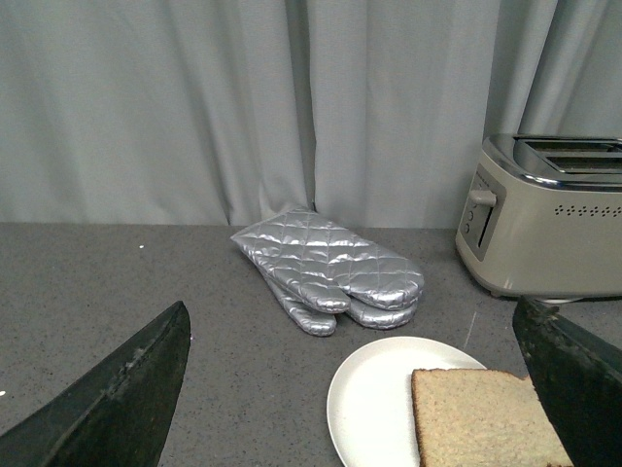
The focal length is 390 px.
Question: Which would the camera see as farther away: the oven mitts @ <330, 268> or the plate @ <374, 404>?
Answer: oven mitts

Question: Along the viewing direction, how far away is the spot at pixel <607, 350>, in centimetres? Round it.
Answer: 8

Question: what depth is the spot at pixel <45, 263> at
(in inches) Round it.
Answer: 23

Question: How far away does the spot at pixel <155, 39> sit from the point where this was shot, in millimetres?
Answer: 523

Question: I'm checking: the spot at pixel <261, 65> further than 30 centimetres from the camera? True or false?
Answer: True.

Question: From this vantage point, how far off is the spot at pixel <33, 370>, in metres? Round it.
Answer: 0.42

